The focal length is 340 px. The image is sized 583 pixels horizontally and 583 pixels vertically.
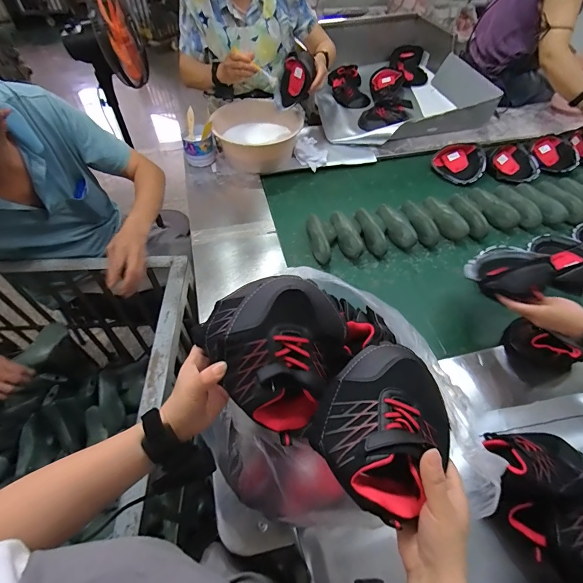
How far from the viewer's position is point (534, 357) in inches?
30.31

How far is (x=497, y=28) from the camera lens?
1354mm

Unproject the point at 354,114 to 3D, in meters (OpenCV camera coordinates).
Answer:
(0.256, -0.716, 1.391)

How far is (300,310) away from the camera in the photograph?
393 mm

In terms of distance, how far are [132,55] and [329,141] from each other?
32.40 inches

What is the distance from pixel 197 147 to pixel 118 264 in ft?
2.020

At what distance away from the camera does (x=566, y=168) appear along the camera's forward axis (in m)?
1.258

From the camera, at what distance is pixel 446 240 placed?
3.407 ft

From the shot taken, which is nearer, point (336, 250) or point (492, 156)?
point (336, 250)

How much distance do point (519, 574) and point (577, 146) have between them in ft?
4.796

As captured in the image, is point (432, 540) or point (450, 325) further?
point (450, 325)

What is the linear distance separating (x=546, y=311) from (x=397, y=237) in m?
0.439

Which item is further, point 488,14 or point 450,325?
point 488,14

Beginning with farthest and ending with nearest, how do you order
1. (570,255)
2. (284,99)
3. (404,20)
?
(404,20) → (284,99) → (570,255)

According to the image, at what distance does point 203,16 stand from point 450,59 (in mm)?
1087

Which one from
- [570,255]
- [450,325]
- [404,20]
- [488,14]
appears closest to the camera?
[450,325]

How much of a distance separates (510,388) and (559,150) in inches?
41.72

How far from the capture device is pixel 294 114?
126.7 cm

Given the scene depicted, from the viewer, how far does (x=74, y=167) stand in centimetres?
84.0

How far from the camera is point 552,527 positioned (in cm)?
50.8

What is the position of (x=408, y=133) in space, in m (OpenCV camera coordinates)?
(0.463, -0.626, 1.358)

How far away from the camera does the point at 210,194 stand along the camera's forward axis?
1.153m

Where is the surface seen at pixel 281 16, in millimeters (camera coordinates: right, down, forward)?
(-36, -939, 1172)
